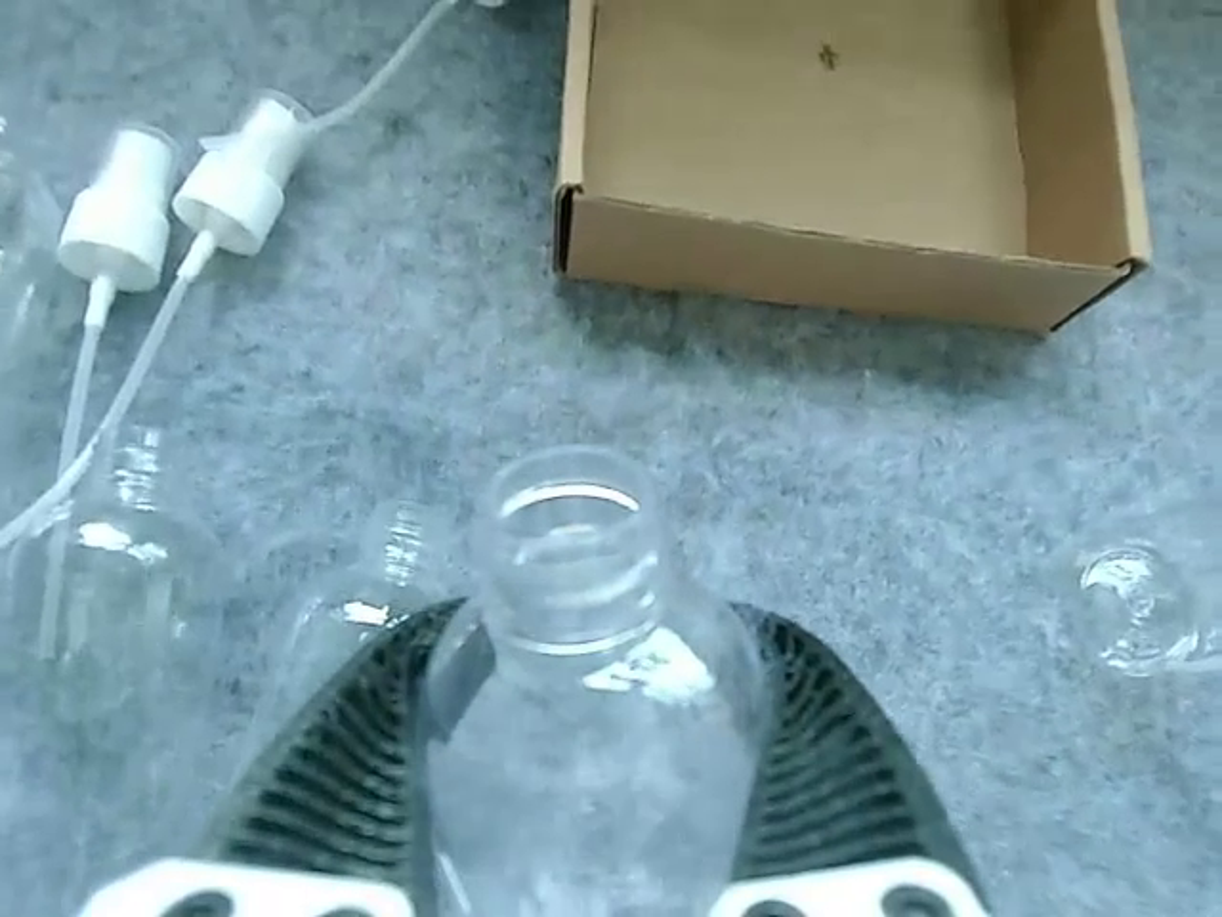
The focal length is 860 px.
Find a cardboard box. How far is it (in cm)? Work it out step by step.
Position in the image: (802, 268)
Edges: (558, 167), (1140, 167)
Size in the image = 1140 - 558 = 582 px
Actual size ~ 15.7 cm
Distance from the camera = focal length * actual size / size in the image = 860 * 15.7 / 582 = 23.2 cm
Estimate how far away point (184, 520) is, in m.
0.21
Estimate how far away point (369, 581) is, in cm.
21.3
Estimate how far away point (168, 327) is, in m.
0.23
